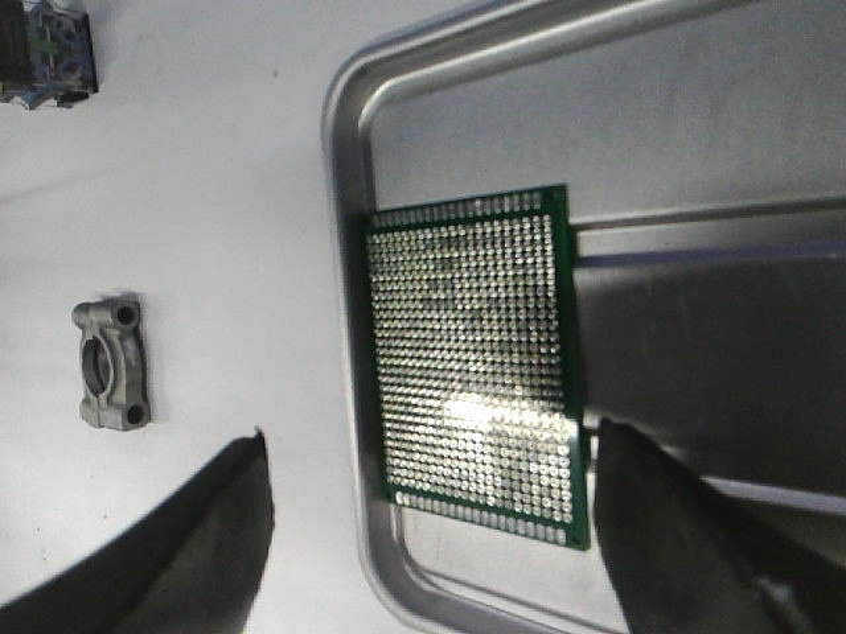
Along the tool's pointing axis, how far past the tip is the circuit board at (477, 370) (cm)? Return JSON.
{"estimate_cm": 4.1}
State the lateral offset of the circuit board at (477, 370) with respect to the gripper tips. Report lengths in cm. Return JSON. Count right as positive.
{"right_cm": 1.1}
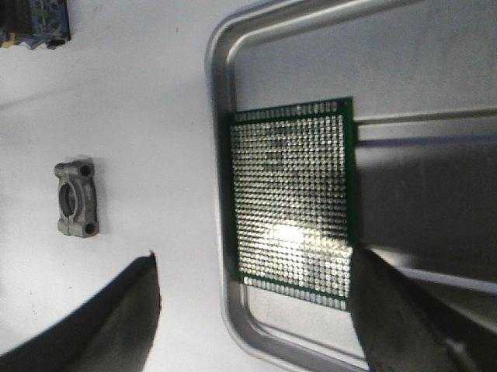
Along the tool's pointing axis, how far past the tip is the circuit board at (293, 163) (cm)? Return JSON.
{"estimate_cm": 4.7}
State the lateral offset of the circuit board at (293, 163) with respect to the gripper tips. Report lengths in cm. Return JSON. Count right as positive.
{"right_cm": 1.6}
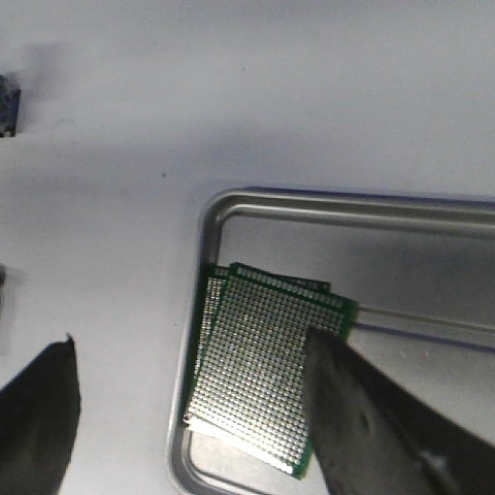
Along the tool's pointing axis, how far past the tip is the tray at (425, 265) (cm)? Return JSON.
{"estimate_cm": 9.6}
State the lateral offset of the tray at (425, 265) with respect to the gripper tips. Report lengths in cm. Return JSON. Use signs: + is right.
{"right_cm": 9.7}
